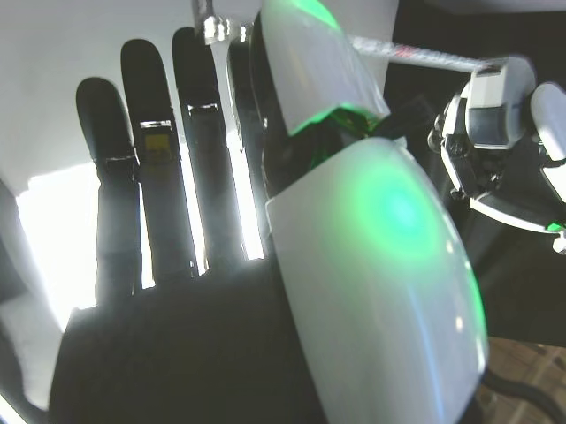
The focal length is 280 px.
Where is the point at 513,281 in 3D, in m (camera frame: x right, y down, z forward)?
(0.521, 0.123, 0.621)

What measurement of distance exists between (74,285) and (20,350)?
32.8cm

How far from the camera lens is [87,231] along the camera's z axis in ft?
1.03

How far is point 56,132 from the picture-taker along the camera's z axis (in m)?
0.24

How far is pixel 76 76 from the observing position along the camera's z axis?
22.5 centimetres

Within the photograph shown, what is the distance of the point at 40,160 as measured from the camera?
24.4cm

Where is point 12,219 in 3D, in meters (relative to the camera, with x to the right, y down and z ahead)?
(-0.268, -0.008, 0.263)

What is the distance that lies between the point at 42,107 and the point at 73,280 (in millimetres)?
216

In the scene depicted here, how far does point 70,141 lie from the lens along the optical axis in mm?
250

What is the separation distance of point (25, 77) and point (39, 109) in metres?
0.03

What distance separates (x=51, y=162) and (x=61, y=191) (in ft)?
0.11

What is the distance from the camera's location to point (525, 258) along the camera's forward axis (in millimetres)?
604

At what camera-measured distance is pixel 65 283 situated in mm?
340

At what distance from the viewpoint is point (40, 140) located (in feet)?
0.77

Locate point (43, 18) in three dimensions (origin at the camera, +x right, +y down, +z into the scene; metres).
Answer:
(-0.179, -0.155, 0.193)

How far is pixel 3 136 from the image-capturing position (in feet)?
0.71

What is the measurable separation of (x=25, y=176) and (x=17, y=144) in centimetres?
3.1

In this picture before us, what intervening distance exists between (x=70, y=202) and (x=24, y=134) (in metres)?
0.08
